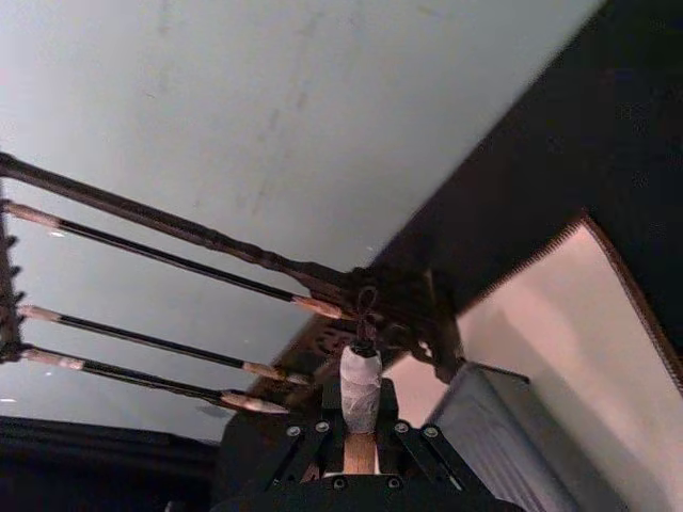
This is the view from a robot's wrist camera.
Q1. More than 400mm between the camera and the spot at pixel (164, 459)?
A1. Yep.

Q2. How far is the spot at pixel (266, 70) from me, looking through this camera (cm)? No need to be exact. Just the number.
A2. 35

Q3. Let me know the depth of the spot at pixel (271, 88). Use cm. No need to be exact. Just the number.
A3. 37

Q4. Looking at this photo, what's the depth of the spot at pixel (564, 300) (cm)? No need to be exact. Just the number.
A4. 26

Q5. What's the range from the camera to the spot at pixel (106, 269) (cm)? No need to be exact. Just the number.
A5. 56

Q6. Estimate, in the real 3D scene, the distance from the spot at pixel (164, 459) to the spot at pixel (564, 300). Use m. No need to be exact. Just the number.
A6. 1.05

